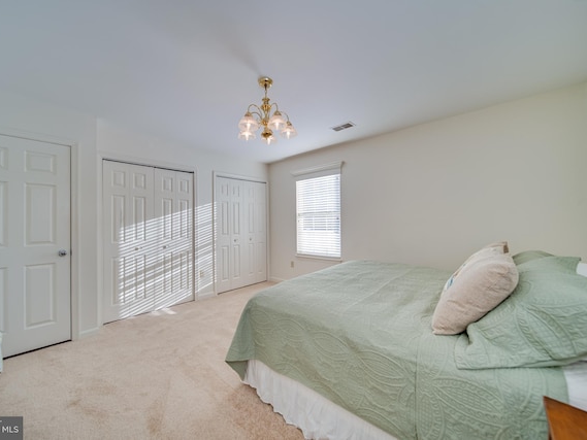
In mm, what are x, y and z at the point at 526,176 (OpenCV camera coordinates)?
(2266, -424, 2457)

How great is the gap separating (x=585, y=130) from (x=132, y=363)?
4.40m

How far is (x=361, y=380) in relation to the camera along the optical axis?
3.63 ft

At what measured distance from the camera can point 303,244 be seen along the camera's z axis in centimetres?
427

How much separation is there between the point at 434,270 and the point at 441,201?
3.09ft

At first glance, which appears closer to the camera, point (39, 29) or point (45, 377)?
point (39, 29)

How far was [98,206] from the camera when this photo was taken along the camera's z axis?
2659mm

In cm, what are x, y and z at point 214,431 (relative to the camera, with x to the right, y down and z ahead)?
(-46, 121, 134)

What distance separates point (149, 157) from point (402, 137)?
3.35 metres

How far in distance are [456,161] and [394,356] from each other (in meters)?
2.59

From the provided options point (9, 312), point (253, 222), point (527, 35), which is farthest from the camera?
point (253, 222)

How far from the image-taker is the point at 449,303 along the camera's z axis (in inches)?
44.1

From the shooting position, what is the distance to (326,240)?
3.99 m

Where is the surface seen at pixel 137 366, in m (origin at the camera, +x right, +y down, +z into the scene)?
(-1.30, 1.22, 1.92)

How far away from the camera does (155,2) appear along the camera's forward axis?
1249 mm

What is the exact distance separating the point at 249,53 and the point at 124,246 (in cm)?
266

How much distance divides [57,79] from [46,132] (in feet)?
2.22

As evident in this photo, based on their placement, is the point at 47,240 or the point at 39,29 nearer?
the point at 39,29

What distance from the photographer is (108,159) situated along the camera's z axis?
2751 millimetres

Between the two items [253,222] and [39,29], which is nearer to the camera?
[39,29]

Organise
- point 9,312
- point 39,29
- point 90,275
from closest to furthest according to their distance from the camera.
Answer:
point 39,29, point 9,312, point 90,275

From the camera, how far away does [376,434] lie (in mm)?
1085

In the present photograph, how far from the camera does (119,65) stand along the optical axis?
1.72 m
